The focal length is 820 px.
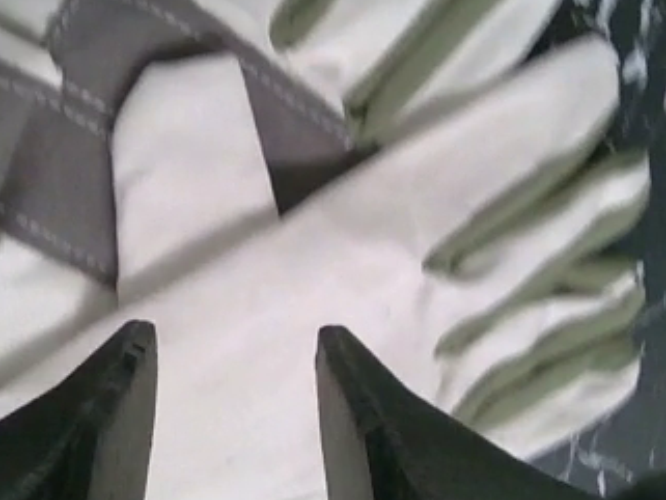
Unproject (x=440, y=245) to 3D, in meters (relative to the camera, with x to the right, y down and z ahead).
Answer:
(0.031, -0.001, 0.247)

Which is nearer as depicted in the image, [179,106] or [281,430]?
[179,106]

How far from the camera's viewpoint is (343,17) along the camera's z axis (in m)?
0.22

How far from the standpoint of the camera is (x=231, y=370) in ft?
0.79

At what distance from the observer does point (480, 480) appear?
80 millimetres

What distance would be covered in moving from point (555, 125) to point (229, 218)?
0.10 m

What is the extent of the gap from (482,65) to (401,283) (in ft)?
0.22

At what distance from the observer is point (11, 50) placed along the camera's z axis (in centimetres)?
18.8

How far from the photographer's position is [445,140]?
0.24m

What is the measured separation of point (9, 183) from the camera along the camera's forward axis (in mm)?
194

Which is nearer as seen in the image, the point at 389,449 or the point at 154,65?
the point at 389,449

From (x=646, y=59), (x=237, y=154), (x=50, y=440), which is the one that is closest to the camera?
(x=50, y=440)

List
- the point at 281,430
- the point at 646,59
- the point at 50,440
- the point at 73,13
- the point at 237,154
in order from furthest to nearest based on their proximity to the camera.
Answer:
the point at 646,59, the point at 281,430, the point at 237,154, the point at 73,13, the point at 50,440

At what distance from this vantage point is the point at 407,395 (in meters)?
0.11

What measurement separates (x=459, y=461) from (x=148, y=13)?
0.15m

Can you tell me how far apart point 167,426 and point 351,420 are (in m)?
0.15

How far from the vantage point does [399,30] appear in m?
0.23

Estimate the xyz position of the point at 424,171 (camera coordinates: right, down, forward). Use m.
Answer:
(0.026, -0.023, 0.239)

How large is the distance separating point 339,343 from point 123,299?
10.4 cm

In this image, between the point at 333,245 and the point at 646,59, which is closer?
the point at 333,245

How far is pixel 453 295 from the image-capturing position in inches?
10.02

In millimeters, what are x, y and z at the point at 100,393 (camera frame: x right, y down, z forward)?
(-30, 19, 103)
